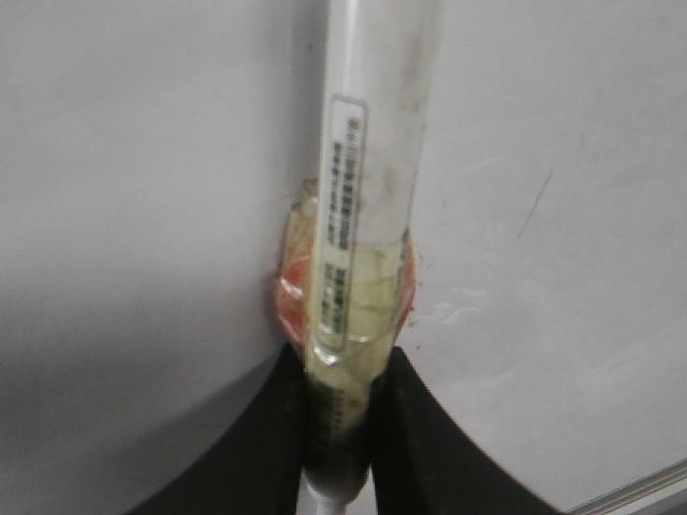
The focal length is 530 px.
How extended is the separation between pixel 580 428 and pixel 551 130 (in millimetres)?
95

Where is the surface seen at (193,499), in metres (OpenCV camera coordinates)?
(-0.018, 0.031, 0.062)

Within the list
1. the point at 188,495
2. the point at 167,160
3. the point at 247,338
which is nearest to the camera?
the point at 188,495

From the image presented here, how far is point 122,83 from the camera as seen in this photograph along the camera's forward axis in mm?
82

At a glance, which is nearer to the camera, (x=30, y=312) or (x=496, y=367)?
(x=30, y=312)

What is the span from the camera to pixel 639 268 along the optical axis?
130 mm

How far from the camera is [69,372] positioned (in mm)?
101

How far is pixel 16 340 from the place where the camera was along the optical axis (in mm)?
96

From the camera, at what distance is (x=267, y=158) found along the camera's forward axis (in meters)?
0.093

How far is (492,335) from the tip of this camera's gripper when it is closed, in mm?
39

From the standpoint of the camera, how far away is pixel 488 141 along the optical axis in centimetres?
10.2

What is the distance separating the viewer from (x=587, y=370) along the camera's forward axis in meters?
0.143

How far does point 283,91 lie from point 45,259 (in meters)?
0.050

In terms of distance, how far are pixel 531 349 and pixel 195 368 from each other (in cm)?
8.1

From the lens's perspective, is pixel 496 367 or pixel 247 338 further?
pixel 496 367

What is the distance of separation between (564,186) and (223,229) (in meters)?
0.071

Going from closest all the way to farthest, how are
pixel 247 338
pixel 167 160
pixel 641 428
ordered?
pixel 167 160 → pixel 247 338 → pixel 641 428

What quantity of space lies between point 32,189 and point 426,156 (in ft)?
0.222

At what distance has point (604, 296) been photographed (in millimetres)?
132

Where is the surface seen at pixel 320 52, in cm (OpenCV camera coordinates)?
(-0.4, -3.0, 8.7)

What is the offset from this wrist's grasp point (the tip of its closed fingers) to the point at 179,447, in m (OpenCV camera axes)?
(-0.036, 0.013, 0.001)

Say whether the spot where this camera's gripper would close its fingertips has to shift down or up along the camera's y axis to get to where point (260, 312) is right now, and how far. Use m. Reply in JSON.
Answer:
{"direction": "up", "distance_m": 0.017}

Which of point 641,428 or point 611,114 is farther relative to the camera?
point 641,428

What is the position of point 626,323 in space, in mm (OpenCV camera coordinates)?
(73, 23, 138)

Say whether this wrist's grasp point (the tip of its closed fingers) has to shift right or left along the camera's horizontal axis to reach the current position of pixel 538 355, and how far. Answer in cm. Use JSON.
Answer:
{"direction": "right", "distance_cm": 5.0}

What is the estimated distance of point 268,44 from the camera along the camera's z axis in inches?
3.34
